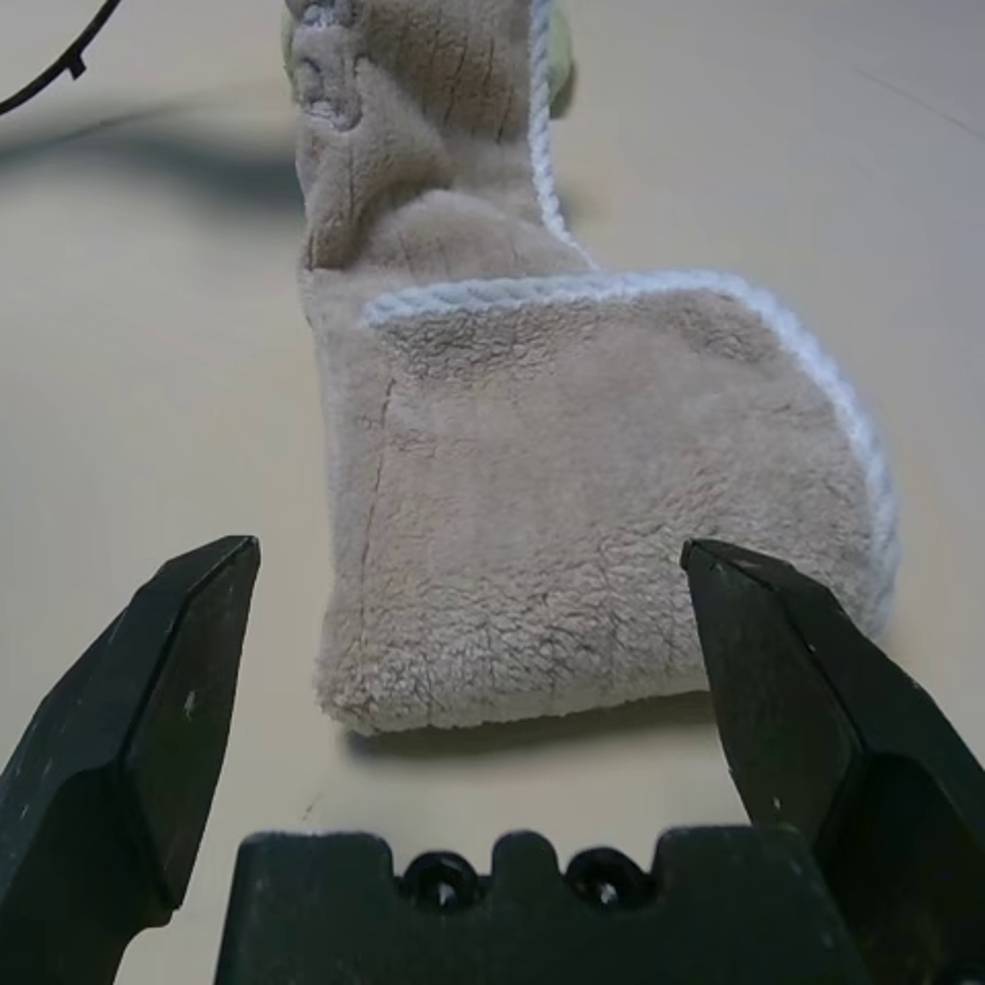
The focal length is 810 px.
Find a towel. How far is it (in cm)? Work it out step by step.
Location: (546, 419)
Opposite edges: (319, 366), (818, 345)
Size in pixels = sqrt((818 - 319)^2 + (366 - 345)^2) = 499 px
Physical size ≈ 13.8 cm
Depth = focal length * physical size / size in pixels = 810 * 13.8 / 499 = 22.4 cm
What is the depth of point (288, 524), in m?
0.232
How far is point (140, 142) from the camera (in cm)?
41.3
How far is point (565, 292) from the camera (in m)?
0.233
